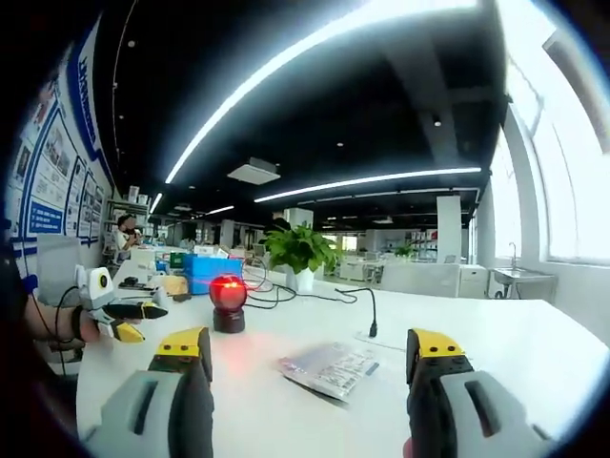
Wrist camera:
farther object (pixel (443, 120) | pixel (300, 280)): pixel (443, 120)
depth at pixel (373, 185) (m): 4.49
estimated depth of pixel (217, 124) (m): 2.57
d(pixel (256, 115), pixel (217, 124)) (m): 0.71
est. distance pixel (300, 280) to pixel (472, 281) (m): 2.54
